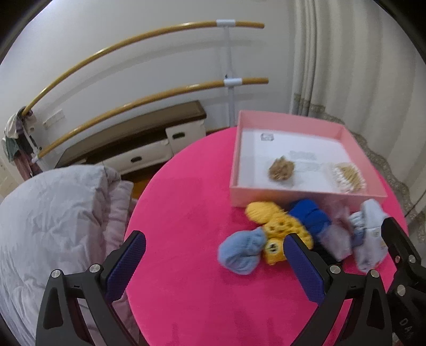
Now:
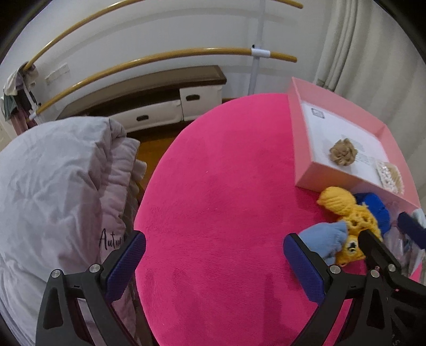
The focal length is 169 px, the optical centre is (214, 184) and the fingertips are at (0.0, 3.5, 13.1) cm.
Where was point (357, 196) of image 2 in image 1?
[289, 204]
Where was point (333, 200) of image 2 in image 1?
[252, 213]
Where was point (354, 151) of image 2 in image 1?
[290, 166]
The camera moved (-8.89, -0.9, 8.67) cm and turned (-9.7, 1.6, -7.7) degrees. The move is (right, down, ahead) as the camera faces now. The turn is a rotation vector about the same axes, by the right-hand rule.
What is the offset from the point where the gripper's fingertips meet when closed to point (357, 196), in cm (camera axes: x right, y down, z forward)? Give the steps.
Match in image 1: (289, 204)
Lens distortion: too large to triangulate
Depth by eye ≈ 17.8 cm
Right of the camera ≈ 20.6 cm
Down from the camera ≈ 1.8 cm
From the fingertips = (right, down, depth) - fingertips = (20.6, 1.8, 17.8) - (0.0, 3.5, 13.1) = (20.6, -1.7, 4.7) cm
Between the fingers? no
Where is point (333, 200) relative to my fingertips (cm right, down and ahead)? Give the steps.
Match in image 1: (252, 213)
Lens distortion: too large to triangulate
Depth by eye ≈ 16.2 cm
Right of the camera ≈ 14.1 cm
Down from the camera ≈ 1.9 cm
From the fingertips = (right, down, depth) - fingertips = (14.1, 1.9, 16.2) - (0.0, 3.5, 13.1) = (14.1, -1.6, 3.1) cm
Between the fingers? no
